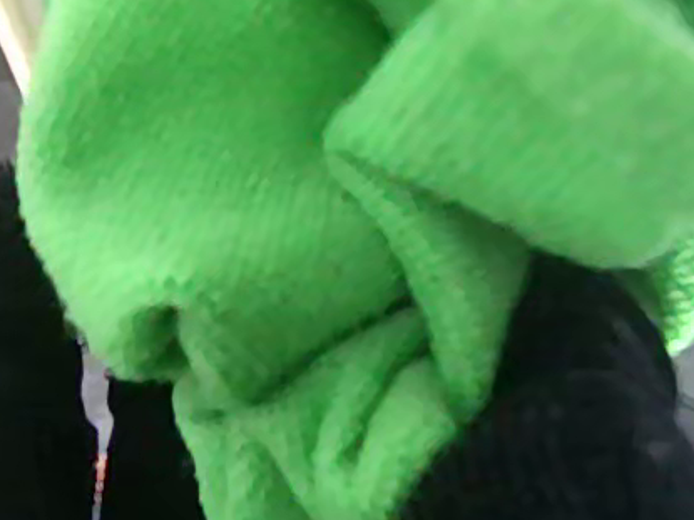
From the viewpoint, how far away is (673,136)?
7.2 centimetres

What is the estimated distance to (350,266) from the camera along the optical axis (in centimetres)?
7.8

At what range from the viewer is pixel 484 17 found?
0.07 m

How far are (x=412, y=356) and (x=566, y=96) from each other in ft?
0.08

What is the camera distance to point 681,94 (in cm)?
7.2

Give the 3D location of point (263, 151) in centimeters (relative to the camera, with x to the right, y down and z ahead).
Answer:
(-0.7, -0.9, 7.6)

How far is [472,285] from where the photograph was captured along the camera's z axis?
0.07 metres

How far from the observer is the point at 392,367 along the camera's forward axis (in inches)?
3.14

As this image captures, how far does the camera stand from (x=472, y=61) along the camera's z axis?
70 millimetres

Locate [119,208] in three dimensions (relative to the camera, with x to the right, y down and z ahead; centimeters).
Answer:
(-1.9, -0.4, 7.6)

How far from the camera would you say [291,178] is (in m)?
0.08

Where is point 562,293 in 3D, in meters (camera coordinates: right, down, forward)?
(0.017, 0.003, 0.079)

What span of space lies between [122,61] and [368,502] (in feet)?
0.14

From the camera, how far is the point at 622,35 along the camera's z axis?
0.07 meters
